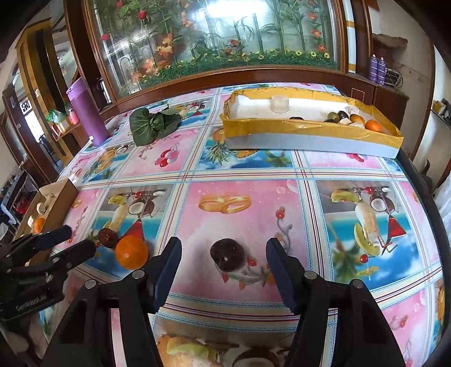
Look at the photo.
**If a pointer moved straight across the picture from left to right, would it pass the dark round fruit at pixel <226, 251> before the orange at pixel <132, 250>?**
no

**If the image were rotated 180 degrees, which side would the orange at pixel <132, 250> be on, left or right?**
right

